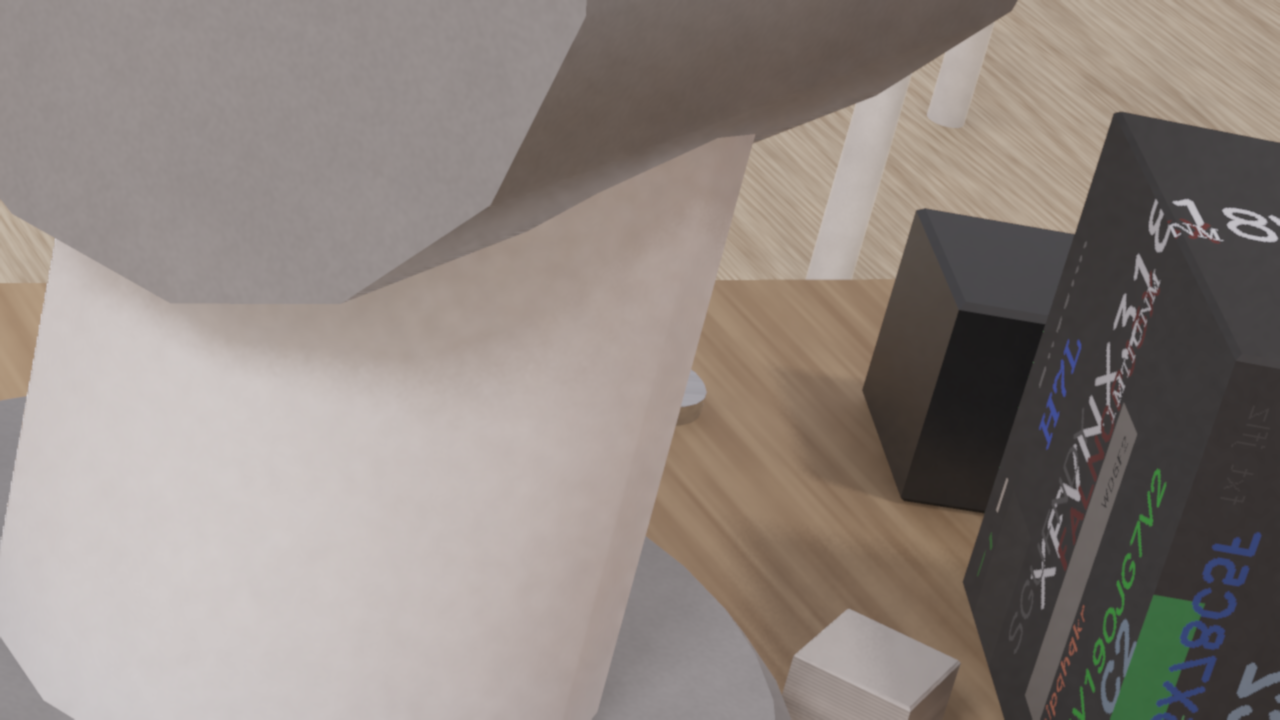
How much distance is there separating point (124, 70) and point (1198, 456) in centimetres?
17.0

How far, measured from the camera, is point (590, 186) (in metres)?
0.36

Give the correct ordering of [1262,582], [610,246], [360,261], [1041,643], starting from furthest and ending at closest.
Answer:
[1041,643] > [1262,582] > [610,246] > [360,261]

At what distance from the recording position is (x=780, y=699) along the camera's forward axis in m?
0.45

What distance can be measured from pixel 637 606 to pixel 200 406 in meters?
0.10

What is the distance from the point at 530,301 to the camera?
1.224ft

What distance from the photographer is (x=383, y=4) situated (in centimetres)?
33.0

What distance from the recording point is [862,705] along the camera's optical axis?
486 millimetres

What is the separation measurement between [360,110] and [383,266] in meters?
0.02

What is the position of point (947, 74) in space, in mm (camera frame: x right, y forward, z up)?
(222, 2495, 206)

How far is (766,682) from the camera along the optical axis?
0.45 meters

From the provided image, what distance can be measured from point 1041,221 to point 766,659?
1.89 meters

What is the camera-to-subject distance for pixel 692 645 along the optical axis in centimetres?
45.1

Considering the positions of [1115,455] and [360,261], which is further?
[1115,455]

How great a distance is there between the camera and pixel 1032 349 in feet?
1.86

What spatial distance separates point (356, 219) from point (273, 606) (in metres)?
0.07

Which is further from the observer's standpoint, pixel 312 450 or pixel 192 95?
pixel 312 450

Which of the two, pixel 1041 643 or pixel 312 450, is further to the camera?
pixel 1041 643

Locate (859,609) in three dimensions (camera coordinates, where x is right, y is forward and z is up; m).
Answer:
(0.034, 0.543, -0.039)

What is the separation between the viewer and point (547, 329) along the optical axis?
37.6 cm

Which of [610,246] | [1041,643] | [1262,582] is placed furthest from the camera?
[1041,643]

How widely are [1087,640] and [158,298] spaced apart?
0.17 metres

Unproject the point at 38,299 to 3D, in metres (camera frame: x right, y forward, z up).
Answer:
(-0.099, 0.570, 0.010)
